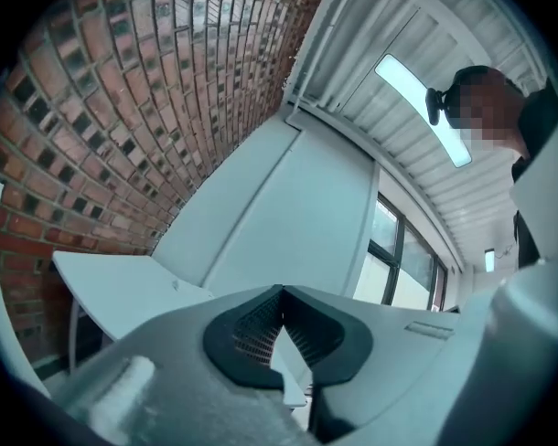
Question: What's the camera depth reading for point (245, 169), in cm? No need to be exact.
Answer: 97 centimetres

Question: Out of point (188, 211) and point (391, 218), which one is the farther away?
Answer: Point (391, 218)

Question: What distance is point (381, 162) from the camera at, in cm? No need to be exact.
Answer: 139 centimetres

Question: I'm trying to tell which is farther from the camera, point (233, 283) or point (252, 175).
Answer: Point (252, 175)

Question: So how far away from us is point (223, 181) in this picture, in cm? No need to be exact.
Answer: 91 centimetres

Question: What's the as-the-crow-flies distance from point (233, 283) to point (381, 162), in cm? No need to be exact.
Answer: 201 centimetres

